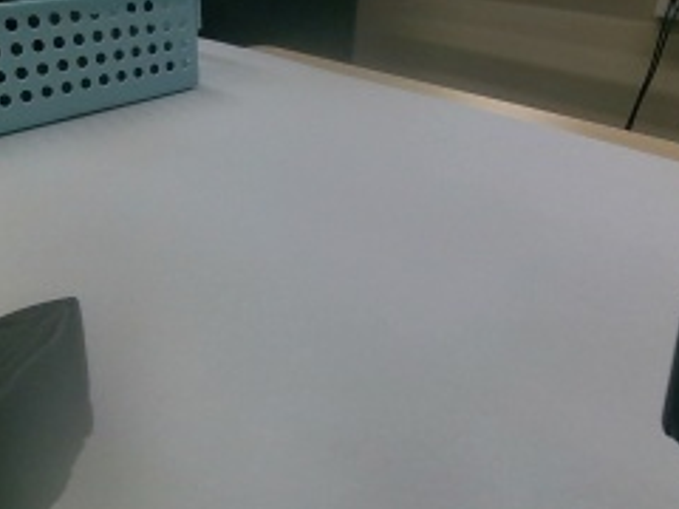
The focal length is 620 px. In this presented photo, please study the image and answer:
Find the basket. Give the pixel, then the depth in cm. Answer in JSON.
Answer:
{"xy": [9, 69], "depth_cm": 40.2}

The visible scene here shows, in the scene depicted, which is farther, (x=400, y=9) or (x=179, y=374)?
(x=400, y=9)

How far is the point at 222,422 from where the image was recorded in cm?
20.1

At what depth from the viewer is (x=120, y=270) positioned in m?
0.28

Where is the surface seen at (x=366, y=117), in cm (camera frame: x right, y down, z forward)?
(2.0, -10.3, 47.0)

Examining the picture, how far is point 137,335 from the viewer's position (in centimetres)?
23.9

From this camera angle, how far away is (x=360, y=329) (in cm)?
24.6

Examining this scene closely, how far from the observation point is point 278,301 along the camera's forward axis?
0.26 metres

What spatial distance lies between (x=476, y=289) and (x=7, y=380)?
0.23 meters

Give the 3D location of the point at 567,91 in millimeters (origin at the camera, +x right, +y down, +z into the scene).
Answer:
(552, -394, 1522)

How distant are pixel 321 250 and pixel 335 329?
63mm

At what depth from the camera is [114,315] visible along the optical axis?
250 mm

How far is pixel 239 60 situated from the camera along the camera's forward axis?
60.6 cm

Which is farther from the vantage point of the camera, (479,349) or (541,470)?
(479,349)

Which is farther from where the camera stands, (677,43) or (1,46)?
(677,43)

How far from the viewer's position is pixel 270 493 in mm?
178

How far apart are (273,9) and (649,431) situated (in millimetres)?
1152

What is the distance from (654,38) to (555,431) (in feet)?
4.65
